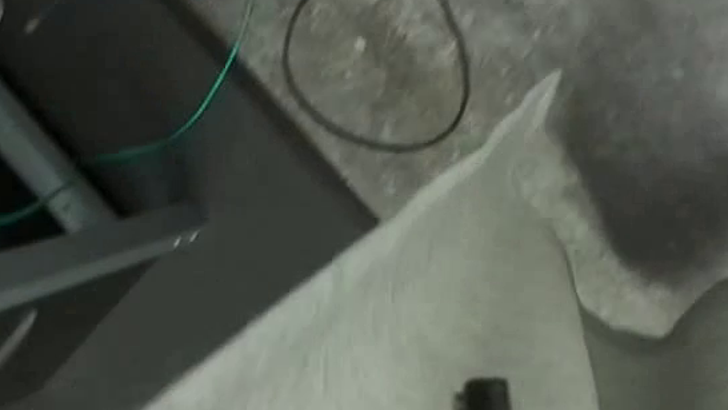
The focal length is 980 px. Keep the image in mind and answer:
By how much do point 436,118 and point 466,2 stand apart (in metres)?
0.17

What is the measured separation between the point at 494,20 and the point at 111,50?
2.088 feet

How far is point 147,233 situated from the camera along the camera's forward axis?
152.3cm

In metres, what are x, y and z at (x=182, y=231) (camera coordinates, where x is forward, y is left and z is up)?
(1.597, 0.288, -0.046)

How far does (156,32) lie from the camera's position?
5.364 feet

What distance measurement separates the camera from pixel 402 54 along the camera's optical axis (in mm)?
1501

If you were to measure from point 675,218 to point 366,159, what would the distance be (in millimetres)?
479

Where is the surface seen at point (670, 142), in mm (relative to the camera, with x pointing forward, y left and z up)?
(1381, -436, 89)

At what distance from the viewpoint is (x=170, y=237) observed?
1.56m

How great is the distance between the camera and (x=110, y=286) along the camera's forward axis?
1.54m

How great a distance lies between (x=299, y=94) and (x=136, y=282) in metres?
0.44

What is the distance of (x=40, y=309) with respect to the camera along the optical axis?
1360 millimetres

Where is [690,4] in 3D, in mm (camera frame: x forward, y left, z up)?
(1345, -447, 272)

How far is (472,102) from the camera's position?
1.47m

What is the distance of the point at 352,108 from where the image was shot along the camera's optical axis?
1541mm

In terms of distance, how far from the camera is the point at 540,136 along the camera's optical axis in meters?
1.44
